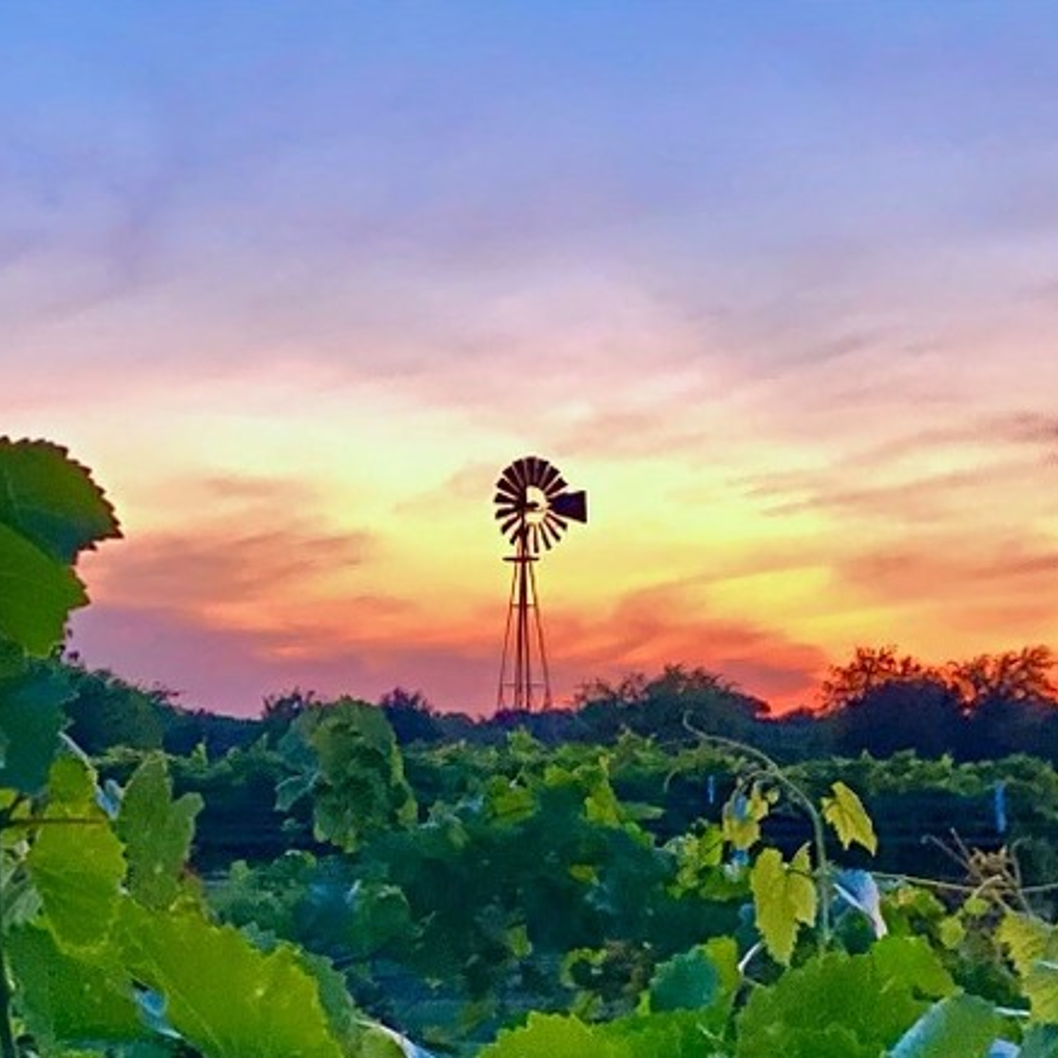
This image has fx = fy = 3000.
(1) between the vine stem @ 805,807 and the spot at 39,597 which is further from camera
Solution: the vine stem @ 805,807
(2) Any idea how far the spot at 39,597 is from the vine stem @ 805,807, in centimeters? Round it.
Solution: 184cm
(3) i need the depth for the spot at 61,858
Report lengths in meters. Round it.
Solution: 1.27m
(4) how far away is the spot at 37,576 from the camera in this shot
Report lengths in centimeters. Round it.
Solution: 118cm
